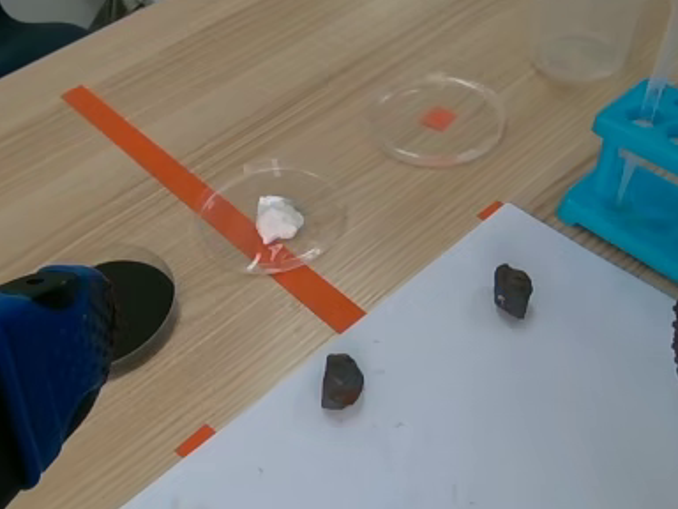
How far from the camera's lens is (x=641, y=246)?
0.374 meters

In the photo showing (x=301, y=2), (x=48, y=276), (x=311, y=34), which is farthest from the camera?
(x=301, y=2)

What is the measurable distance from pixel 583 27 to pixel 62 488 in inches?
16.53

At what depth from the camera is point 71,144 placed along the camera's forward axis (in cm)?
49.7

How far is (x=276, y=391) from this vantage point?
0.344m

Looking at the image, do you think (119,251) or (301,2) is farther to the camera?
(301,2)

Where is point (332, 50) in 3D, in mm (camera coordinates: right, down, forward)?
(-5, -158, 550)

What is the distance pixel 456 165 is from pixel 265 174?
12.3 cm

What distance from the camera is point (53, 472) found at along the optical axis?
12.68 inches

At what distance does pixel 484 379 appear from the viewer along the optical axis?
0.339 meters

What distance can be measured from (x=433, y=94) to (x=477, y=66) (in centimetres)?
4.8

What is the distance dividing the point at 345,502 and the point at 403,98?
300 millimetres

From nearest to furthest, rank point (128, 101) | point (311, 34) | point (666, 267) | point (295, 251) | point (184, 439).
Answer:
1. point (184, 439)
2. point (666, 267)
3. point (295, 251)
4. point (128, 101)
5. point (311, 34)

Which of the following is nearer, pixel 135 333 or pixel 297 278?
pixel 135 333

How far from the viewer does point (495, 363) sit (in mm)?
344

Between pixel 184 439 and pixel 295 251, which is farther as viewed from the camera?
pixel 295 251

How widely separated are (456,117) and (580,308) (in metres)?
0.175

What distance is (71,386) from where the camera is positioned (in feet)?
0.327

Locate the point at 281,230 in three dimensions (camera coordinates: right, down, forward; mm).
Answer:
(-33, -14, 407)

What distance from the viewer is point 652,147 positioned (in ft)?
1.111

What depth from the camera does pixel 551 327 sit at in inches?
14.02

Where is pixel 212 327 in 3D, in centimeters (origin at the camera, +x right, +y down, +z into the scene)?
(-6.8, 4.0, 37.5)

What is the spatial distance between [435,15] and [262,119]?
0.182 m
